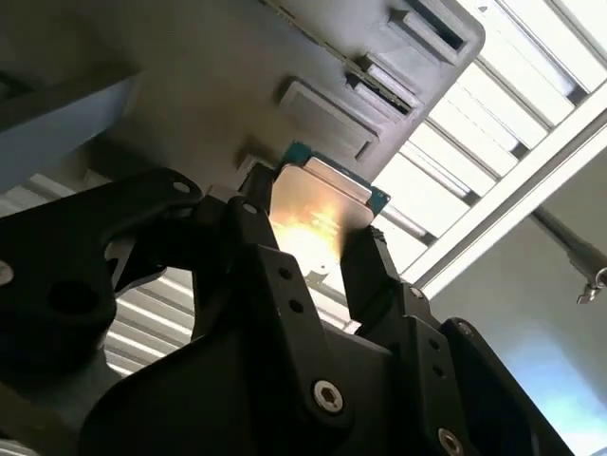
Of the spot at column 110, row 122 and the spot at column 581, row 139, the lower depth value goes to the spot at column 110, row 122.
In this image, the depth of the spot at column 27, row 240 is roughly 6.7 cm.
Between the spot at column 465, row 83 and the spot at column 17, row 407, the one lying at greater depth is the spot at column 465, row 83.
